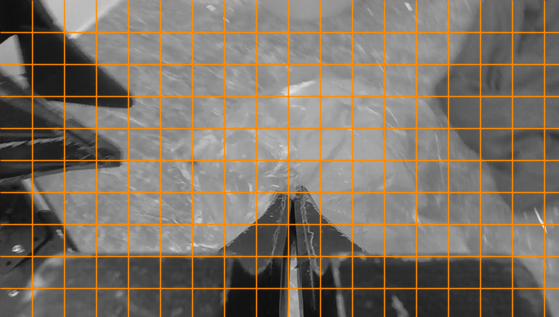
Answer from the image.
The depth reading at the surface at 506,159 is 32.1 cm.
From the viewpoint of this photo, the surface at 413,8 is 47.4 cm away.
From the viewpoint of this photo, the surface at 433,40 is 44.1 cm away.
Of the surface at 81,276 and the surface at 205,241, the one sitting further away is the surface at 205,241.
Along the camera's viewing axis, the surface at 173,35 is 56.8 cm out.
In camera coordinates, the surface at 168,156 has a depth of 46.1 cm.
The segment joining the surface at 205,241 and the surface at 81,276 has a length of 37.9 cm.
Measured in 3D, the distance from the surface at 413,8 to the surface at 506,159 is 26.8 cm.
